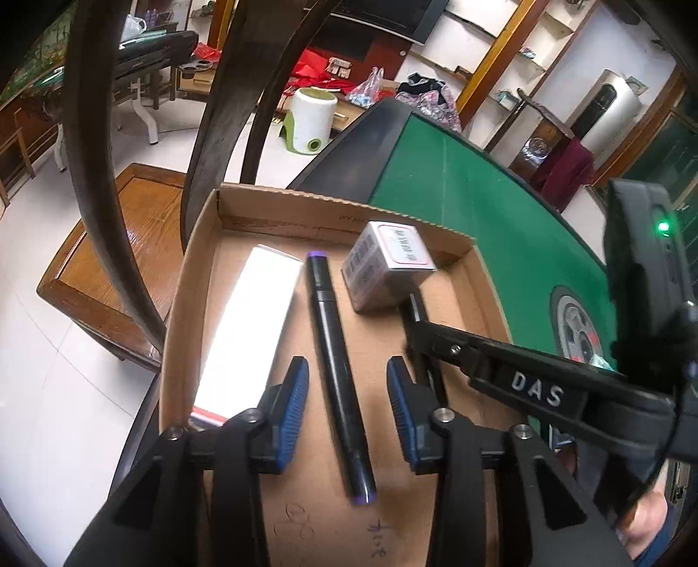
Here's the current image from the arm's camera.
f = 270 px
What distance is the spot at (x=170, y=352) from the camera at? About 0.091 m.
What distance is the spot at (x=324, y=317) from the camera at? About 0.145 m.
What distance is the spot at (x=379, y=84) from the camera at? About 1.350 m.
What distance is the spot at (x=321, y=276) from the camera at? About 0.157 m.
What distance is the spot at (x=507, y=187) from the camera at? About 0.452 m.
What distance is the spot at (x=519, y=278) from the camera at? About 0.290 m.
